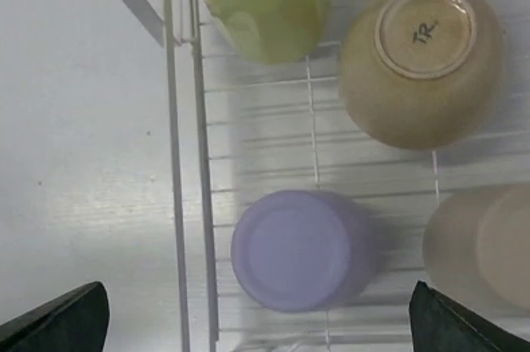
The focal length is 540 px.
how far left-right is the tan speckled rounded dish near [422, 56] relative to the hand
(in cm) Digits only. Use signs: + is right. 9.2
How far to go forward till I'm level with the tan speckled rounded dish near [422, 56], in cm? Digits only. 20.5
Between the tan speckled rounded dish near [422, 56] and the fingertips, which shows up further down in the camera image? the fingertips
